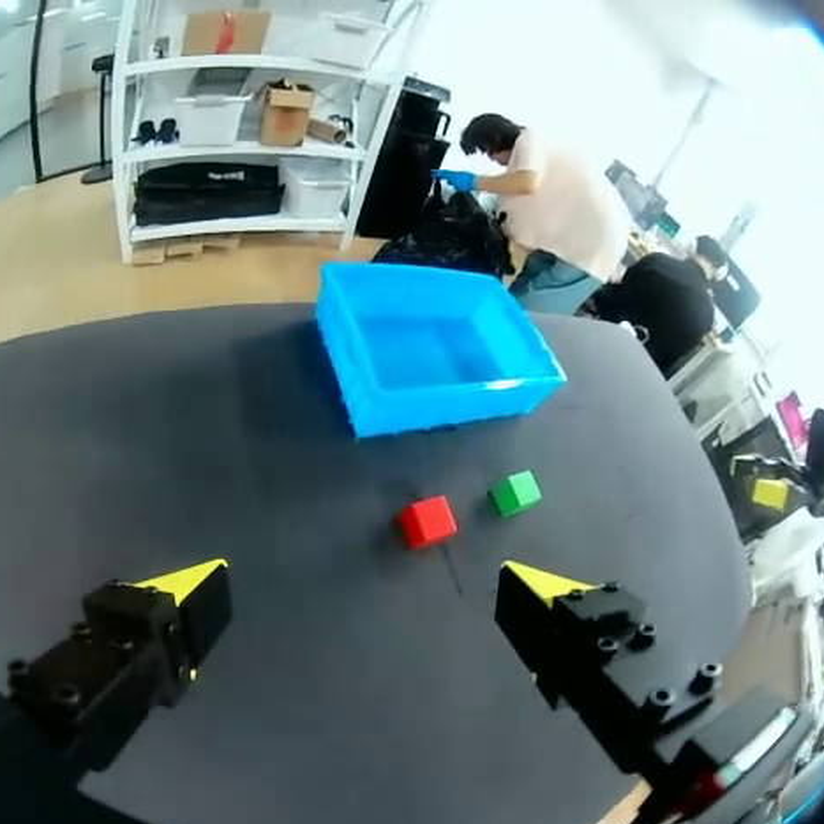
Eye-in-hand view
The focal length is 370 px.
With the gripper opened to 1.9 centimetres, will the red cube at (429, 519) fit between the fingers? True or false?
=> False.
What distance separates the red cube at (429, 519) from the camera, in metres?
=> 0.270 metres.
